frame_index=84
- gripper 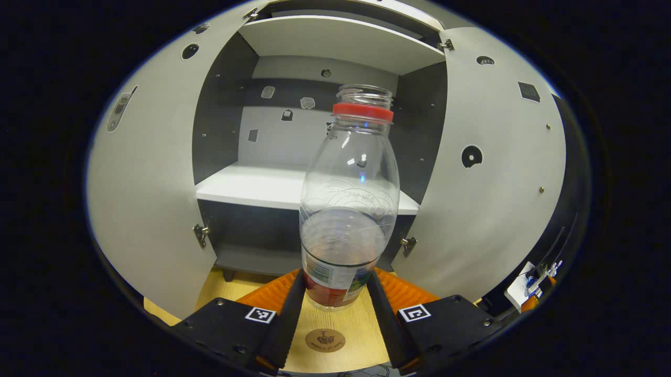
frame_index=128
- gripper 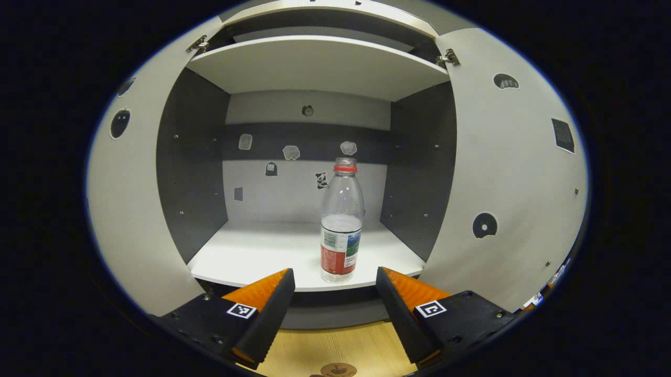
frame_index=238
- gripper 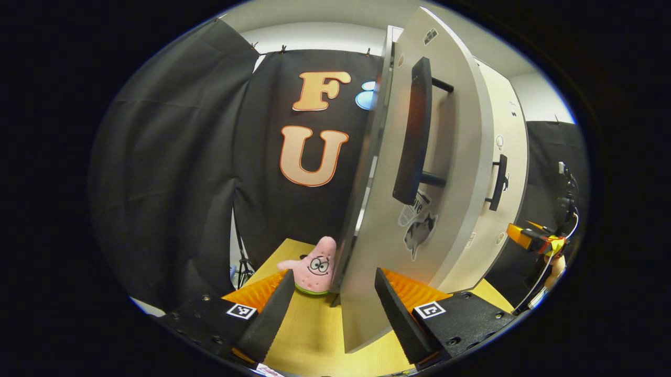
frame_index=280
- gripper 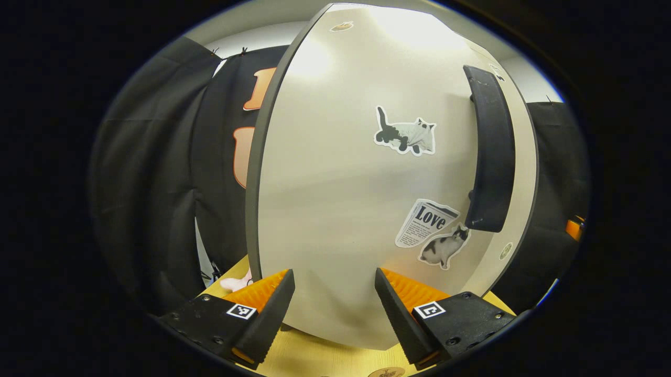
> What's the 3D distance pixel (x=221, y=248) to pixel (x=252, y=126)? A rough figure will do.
737 mm
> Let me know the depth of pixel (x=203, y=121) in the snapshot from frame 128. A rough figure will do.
262 mm
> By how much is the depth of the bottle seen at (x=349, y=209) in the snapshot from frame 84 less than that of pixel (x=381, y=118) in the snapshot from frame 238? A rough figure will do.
214 mm
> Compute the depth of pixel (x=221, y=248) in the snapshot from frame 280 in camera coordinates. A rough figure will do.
719 mm
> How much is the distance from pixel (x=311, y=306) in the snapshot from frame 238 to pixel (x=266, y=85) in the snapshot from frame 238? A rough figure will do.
1196 mm
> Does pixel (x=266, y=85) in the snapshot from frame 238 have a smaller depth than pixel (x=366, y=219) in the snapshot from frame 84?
no
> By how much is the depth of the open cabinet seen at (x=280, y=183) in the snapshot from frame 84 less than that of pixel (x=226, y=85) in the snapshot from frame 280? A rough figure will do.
246 mm
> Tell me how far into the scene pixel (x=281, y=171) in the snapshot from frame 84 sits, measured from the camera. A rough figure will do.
445 mm
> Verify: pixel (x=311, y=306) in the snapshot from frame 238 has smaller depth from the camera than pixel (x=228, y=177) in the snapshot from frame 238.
yes
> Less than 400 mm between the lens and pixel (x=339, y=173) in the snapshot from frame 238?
no
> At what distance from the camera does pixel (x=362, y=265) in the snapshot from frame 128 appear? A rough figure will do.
306 mm
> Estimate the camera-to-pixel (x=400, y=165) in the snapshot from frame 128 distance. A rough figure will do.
425 mm
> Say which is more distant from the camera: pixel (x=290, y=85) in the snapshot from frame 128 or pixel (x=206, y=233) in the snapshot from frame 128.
pixel (x=290, y=85) in the snapshot from frame 128
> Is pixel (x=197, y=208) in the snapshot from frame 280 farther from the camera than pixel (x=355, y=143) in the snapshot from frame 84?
yes
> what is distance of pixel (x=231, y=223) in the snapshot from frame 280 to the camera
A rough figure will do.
707 mm
